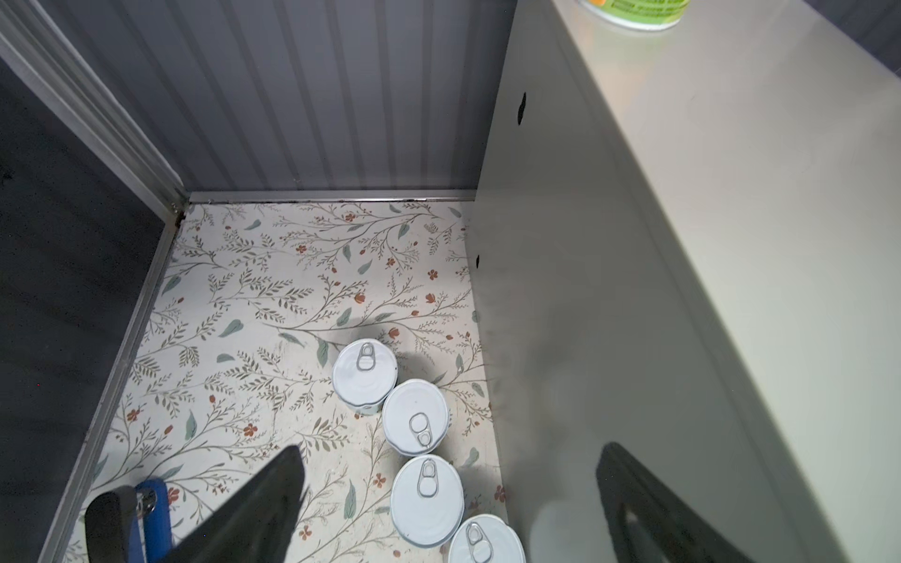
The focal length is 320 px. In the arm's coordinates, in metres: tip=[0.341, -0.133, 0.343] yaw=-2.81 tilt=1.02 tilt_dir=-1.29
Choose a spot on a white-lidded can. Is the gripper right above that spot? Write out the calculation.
White-lidded can: at (364, 372)
Where the gripper would land: (426, 481)
Error right in the image ≈ -0.075 m
Error up in the image ≈ 0.103 m
Image right, in the arm's axes = (cos(yaw), sin(yaw)) = (cos(-2.81), sin(-2.81)) = (-0.946, -0.326)
Image up, in the arm's axes = (-sin(yaw), cos(yaw)) = (0.326, -0.946)
Move = error right × image right + error up × image up = -0.075 × (-0.946, -0.326) + 0.103 × (0.326, -0.946) = (0.105, -0.073) m
Goal = tip + move = (0.341, -0.133) + (0.105, -0.073) = (0.446, -0.206) m
Length of the move = √(0.105² + (-0.073)²) = 0.128 m
Lined up (within 0.02 m)? 0.128 ≥ 0.02, so no
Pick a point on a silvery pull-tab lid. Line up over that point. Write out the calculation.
Silvery pull-tab lid: at (486, 540)
Where the gripper would land: (426, 481)
Error right in the image ≈ 0.060 m
Error up in the image ≈ -0.047 m
Image right, in the arm's axes = (cos(yaw), sin(yaw)) = (cos(-2.81), sin(-2.81)) = (-0.946, -0.326)
Image up, in the arm's axes = (-sin(yaw), cos(yaw)) = (0.326, -0.946)
Move = error right × image right + error up × image up = 0.060 × (-0.946, -0.326) + (-0.047) × (0.326, -0.946) = (-0.072, 0.025) m
Goal = tip + move = (0.341, -0.133) + (-0.072, 0.025) = (0.269, -0.108) m
Length of the move = √((-0.072)² + 0.025²) = 0.076 m
Lined up already (within 0.02 m)? 0.076 ≥ 0.02, so no
